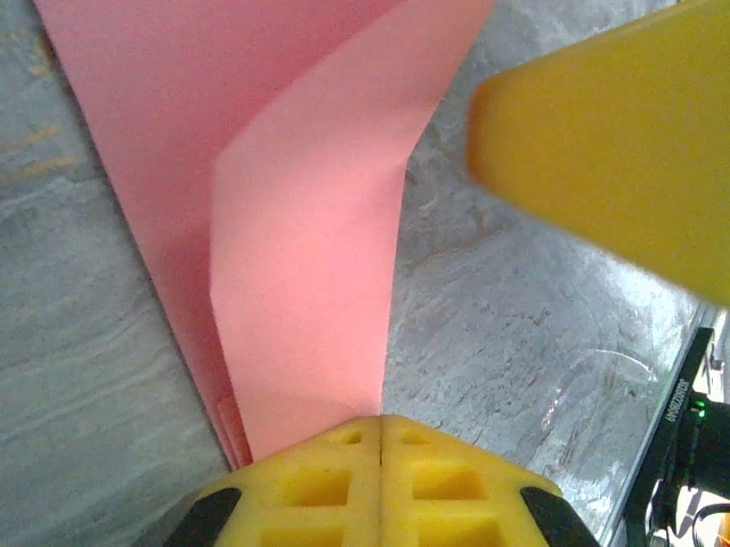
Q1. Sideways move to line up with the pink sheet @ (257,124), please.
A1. left by 20 mm

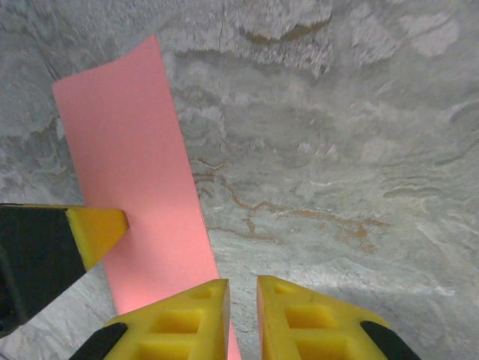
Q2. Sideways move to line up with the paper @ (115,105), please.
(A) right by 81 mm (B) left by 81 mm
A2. B

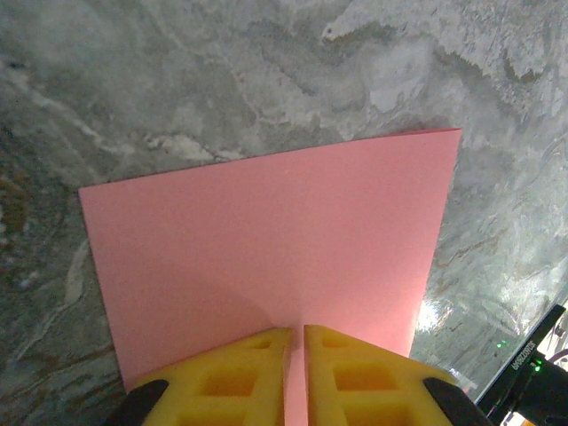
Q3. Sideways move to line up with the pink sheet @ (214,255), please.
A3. left by 15 mm

